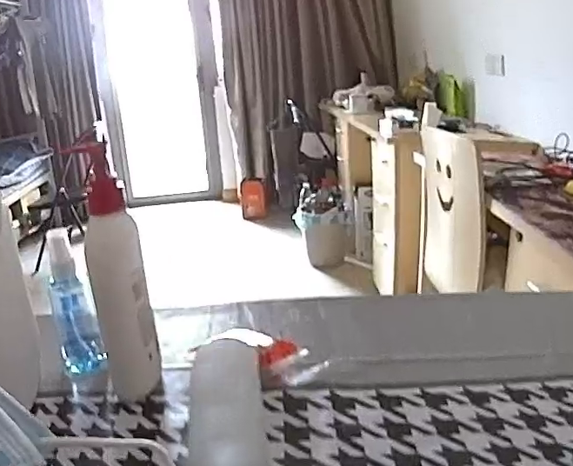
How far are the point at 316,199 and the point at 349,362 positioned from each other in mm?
2328

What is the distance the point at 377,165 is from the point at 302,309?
1.628 meters

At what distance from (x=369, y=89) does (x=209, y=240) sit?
130.7cm

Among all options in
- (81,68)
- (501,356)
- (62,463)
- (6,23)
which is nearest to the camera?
(62,463)

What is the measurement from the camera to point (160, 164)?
4.002m

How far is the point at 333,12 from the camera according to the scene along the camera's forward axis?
11.824 feet

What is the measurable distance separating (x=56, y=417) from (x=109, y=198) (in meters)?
0.176

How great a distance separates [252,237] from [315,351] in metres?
2.721

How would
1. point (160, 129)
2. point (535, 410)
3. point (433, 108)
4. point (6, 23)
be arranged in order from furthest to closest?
point (160, 129) > point (6, 23) > point (433, 108) > point (535, 410)

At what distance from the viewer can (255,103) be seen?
12.218ft

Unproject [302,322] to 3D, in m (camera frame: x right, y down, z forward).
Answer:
(0.015, 0.085, 0.508)

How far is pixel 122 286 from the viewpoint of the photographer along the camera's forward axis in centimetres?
36.8

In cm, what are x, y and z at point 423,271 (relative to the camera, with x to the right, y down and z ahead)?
(40.5, 10.3, 155.2)

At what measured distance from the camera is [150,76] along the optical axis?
12.482ft

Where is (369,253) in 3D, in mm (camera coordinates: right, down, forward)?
(410, 94, 2641)

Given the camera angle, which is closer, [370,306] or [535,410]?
[535,410]

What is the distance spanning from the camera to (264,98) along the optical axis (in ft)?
12.194

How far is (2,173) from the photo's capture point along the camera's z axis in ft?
9.902

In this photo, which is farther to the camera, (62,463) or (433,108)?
(433,108)

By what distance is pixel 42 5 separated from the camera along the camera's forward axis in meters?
3.372

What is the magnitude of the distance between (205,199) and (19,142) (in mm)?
1482

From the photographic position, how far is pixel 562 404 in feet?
1.201

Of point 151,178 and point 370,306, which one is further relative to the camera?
point 151,178
